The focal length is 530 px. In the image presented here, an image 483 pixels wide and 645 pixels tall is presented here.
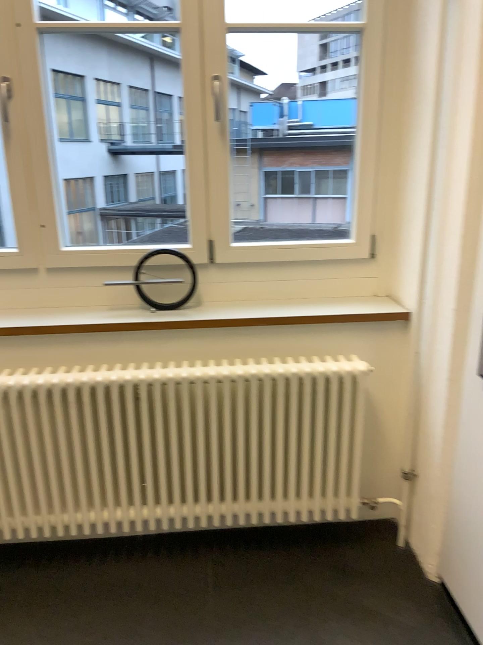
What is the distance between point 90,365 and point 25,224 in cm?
56

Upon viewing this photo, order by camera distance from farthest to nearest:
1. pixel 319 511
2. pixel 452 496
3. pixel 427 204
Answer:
pixel 319 511 > pixel 427 204 > pixel 452 496

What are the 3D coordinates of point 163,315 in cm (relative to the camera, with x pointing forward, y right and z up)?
(191, -27, 0)

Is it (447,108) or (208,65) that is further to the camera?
(208,65)

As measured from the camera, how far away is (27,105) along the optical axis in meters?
1.78

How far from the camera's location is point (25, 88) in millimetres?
1770

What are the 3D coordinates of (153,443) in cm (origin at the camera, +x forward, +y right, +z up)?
(183, -30, -44)

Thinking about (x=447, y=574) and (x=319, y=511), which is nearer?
(x=447, y=574)

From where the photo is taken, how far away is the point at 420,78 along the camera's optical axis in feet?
5.61

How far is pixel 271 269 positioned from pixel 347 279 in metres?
0.30

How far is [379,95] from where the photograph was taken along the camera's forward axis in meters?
1.89

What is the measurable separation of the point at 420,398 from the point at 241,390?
0.66m

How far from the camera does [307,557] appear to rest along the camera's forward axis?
1.96 m

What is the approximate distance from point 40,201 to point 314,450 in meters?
1.31

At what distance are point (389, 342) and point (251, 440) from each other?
23.5 inches

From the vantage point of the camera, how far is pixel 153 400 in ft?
5.82

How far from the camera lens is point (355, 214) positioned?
206 cm

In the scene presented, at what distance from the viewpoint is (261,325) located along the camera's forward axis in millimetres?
1934

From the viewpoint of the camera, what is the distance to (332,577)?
6.10 feet

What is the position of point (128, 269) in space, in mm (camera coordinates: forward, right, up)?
(2008, -421, 172)

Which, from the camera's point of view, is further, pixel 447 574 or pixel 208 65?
pixel 208 65

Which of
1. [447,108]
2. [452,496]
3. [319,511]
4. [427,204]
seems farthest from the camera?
[319,511]

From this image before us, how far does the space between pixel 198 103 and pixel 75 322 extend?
87 cm
